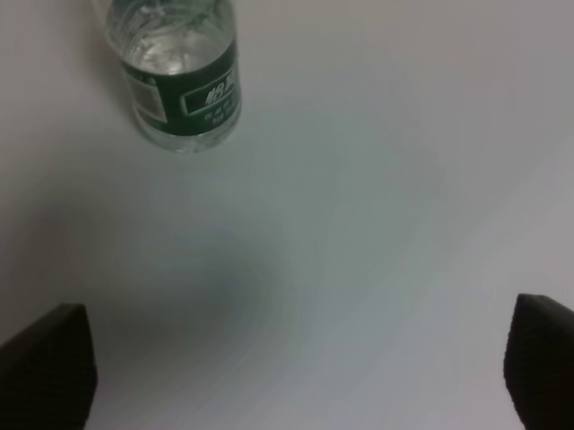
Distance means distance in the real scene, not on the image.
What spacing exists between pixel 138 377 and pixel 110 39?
152mm

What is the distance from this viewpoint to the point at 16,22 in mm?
337

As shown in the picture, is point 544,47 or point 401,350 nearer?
point 401,350

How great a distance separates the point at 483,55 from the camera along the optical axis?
1.133 ft

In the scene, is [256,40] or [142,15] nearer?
[142,15]

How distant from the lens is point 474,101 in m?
0.33

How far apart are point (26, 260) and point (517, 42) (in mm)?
319

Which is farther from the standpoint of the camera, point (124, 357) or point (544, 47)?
point (544, 47)

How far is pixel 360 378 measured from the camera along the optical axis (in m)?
0.26

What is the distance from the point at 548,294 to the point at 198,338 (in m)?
0.18

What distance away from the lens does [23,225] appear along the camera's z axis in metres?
0.28

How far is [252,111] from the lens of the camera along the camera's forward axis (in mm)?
318

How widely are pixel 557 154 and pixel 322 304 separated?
168 millimetres

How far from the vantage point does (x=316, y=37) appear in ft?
1.13

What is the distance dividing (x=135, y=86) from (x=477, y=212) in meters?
0.19

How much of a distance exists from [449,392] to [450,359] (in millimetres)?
16

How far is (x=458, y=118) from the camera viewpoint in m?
0.32

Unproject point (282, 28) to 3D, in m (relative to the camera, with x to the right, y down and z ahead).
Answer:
(-0.002, -0.122, 0.347)

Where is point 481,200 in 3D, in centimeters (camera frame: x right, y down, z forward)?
(10.9, -1.0, 30.1)

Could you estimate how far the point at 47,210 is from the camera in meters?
0.28

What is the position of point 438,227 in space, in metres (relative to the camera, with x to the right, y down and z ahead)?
(0.083, 0.005, 0.292)
